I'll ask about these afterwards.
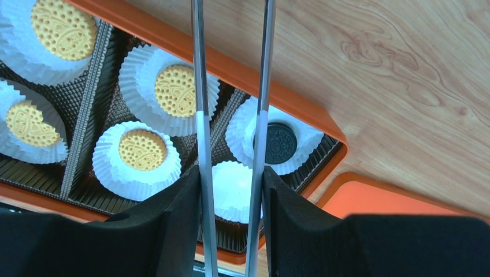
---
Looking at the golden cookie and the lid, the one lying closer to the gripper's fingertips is the golden cookie.
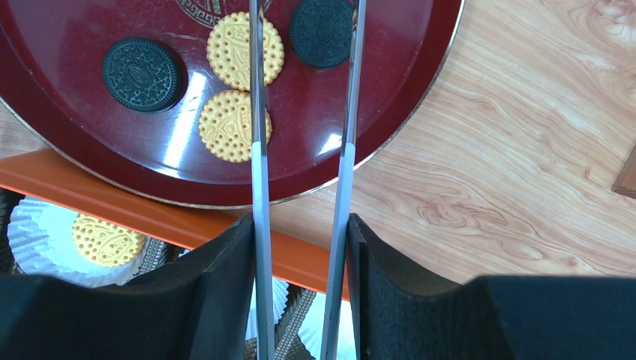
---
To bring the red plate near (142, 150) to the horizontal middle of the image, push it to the right.
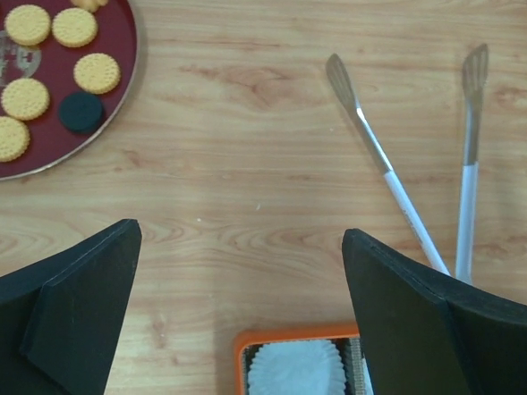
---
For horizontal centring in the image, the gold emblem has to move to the right.
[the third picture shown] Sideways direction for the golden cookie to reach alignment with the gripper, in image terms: right.
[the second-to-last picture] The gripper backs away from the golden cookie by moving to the right.
